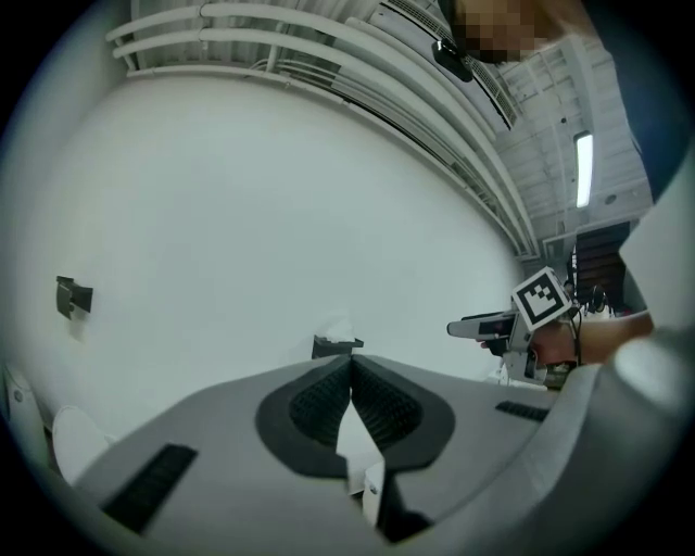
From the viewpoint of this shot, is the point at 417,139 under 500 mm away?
No

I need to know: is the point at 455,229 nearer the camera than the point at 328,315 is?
No

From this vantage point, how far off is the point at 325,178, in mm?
694

